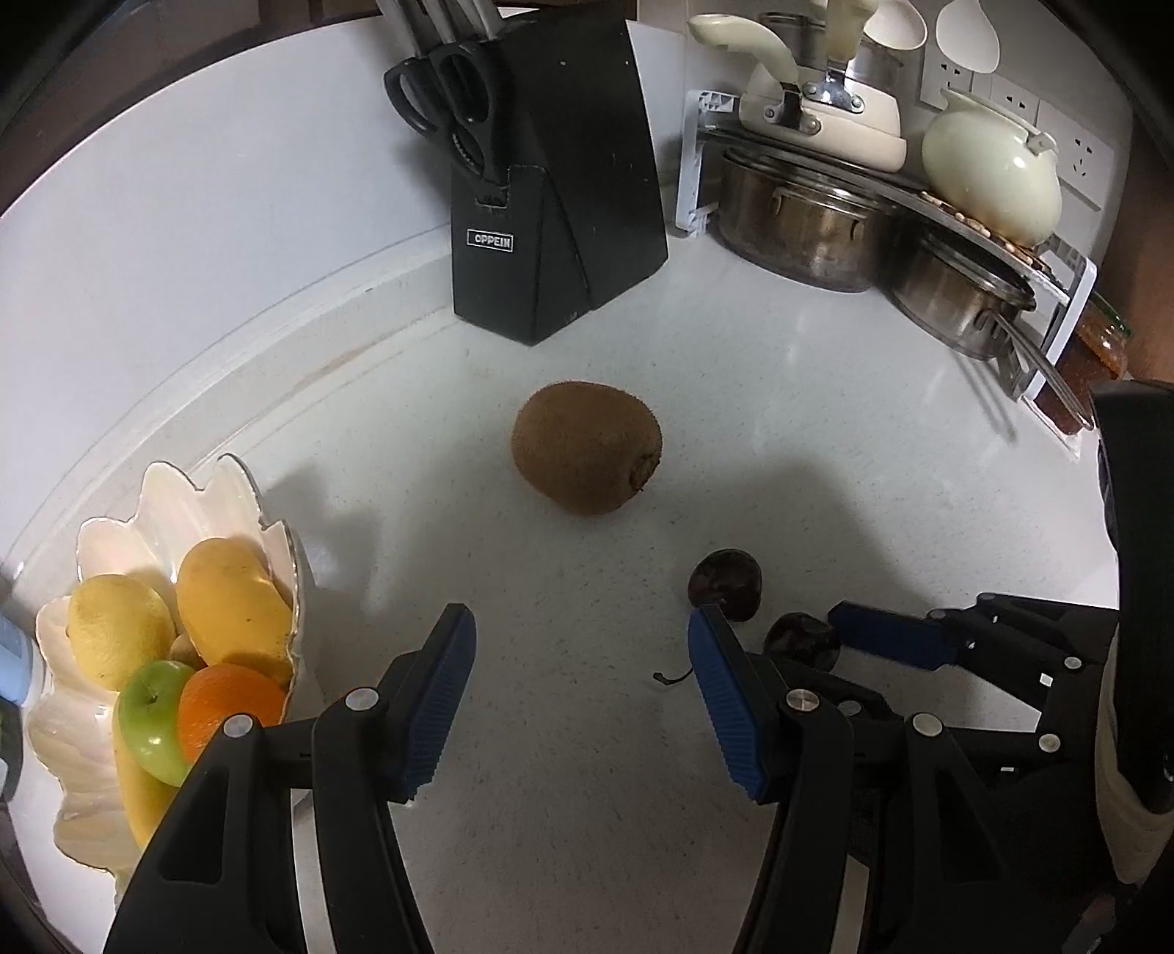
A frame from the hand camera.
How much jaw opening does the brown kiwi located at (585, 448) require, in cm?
About 6.0 cm, judging by the image.
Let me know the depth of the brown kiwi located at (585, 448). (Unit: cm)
I'd say 16.7 cm.
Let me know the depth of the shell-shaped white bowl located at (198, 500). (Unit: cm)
Roughly 14.8 cm from the viewpoint.
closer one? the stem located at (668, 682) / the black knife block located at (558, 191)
The stem is nearer the lens.
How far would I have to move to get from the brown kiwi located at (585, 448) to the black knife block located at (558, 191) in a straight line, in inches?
6.3 in or so.
